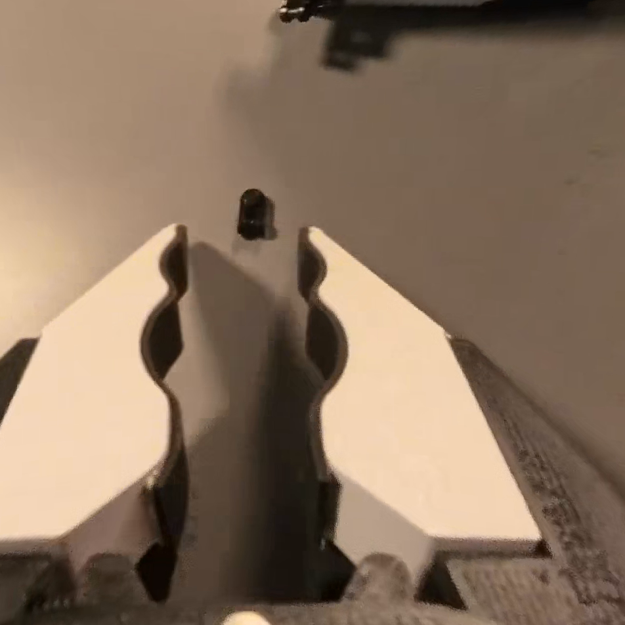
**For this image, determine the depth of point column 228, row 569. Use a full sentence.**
The z-distance from the camera to point column 228, row 569 is 13.3 centimeters.

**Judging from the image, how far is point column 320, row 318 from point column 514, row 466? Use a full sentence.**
A straight line from point column 320, row 318 to point column 514, row 466 would be 4.4 centimeters long.

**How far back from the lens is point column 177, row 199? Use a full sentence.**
Point column 177, row 199 appears at a camera distance of 15.7 centimeters.

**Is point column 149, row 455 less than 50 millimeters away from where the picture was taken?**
No.

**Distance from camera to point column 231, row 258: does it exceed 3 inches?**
Yes.

